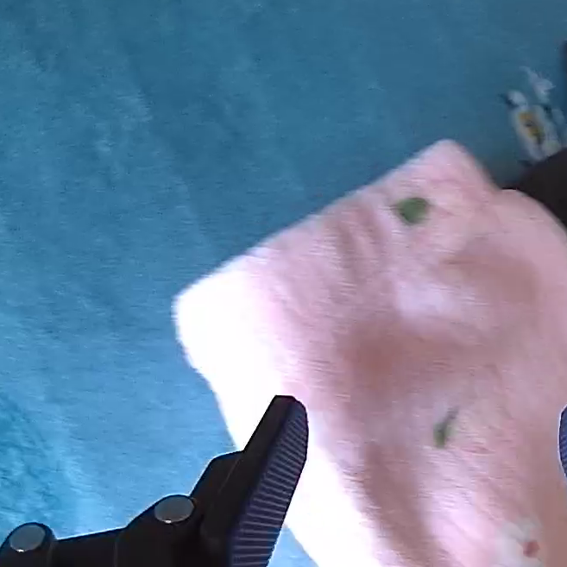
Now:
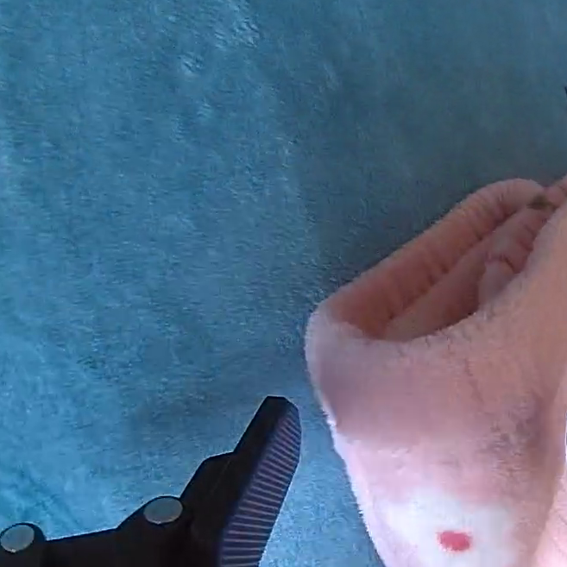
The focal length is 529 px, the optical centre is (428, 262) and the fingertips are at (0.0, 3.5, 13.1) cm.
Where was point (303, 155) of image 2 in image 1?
[197, 189]
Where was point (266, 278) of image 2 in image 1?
[170, 275]
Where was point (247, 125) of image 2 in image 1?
[150, 175]
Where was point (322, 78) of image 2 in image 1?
[210, 133]
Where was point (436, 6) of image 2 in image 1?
[323, 55]
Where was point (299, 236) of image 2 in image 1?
[197, 245]
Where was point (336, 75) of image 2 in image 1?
[222, 129]
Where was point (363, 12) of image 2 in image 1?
[246, 77]
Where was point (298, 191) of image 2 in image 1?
[195, 214]
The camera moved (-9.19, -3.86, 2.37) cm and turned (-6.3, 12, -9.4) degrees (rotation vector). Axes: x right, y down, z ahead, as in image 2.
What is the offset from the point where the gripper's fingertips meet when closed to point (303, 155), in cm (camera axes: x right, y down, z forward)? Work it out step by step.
In image 1: (197, 189)
Lens distortion: too large to triangulate
Depth: about 15.3 cm
Right of the camera = (x - centre x) * depth / focal length = (303 - 428) * 15.3 / 529 = -3.6 cm
Down from the camera = (y - centre y) * depth / focal length = (155 - 262) * 15.3 / 529 = -3.1 cm
Offset = (right, down, depth) - fingertips = (-3.6, -3.1, 15.3) - (0.0, 3.5, 13.1) = (-3.6, -6.6, 2.2) cm
Would closing now pinch that exact spot? no
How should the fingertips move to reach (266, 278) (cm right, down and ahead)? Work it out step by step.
In image 1: (170, 275)
Lens distortion: too large to triangulate
Depth: about 14.1 cm
Right of the camera: about -4.5 cm
Down from the camera: about 0.4 cm
Offset = (right, down, depth) - fingertips = (-4.5, 0.4, 14.1) - (0.0, 3.5, 13.1) = (-4.5, -3.1, 1.0) cm
Would closing now pinch that exact spot? no
